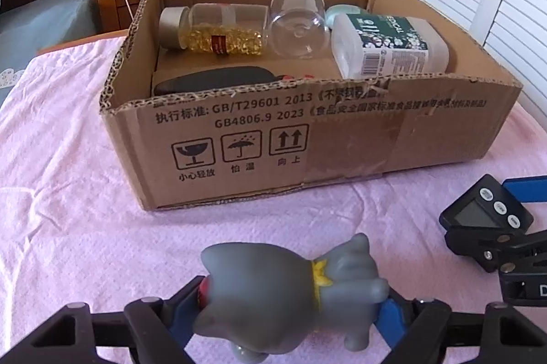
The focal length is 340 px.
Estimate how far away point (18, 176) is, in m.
0.196
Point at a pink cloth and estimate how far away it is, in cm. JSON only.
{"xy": [41, 192], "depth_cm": 18.9}
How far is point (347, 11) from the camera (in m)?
0.314
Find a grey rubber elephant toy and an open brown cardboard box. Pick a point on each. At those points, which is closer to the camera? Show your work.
Grey rubber elephant toy: at (293, 292), depth ≈ 11.9 cm
Open brown cardboard box: at (339, 142), depth ≈ 18.2 cm
Depths: 11.9 < 18.2
Closer: grey rubber elephant toy
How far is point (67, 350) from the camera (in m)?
0.062
